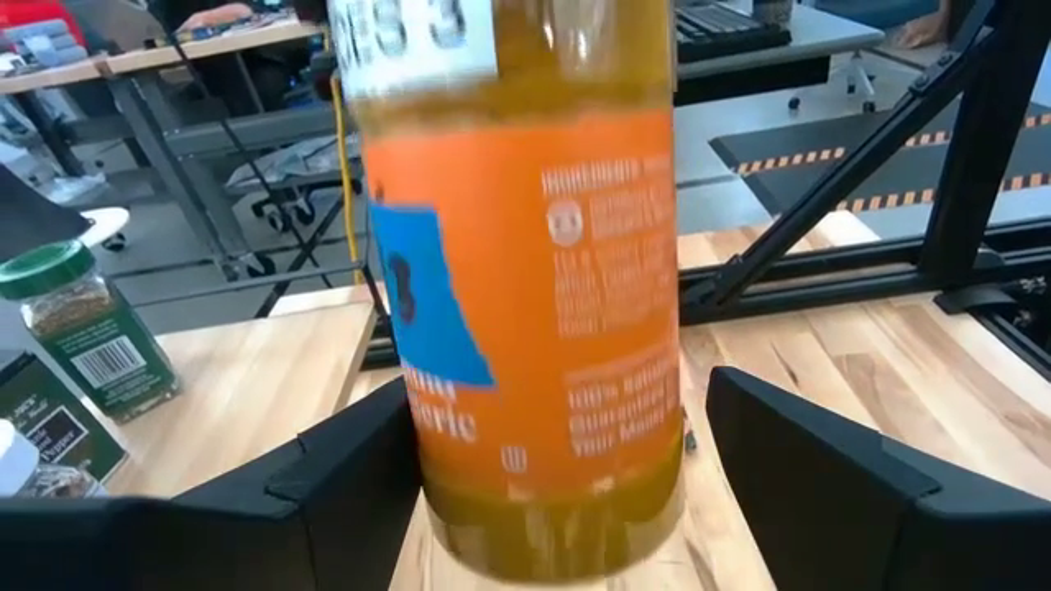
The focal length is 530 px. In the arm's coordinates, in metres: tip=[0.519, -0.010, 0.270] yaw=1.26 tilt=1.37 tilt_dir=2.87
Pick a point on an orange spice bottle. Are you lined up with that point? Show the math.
Orange spice bottle: pixel (542, 281)
Spot straight below the gripper: below the image
Offset right in the image ≈ -0.001 m
Offset up in the image ≈ -0.024 m (as if seen from straight overhead; perspective puts the point's pixel above the landing spot)
Image right, in the arm's axes = (cos(yaw), sin(yaw)) = (cos(1.26), sin(1.26)) = (0.306, 0.952)
Image up, in the arm's axes = (-sin(yaw), cos(yaw)) = (-0.952, 0.306)
Move = offset right × image right + offset up × image up = -0.001 × (0.306, 0.952) + (-0.024) × (-0.952, 0.306) = (0.023, -0.008) m
Target = tip + move = (0.519, -0.010) + (0.023, -0.008) = (0.542, -0.018) m
Length of the move = √(0.023² + (-0.008)²) = 0.024 m
Lined up (within 0.02 m)? 0.024 ≥ 0.02, so no
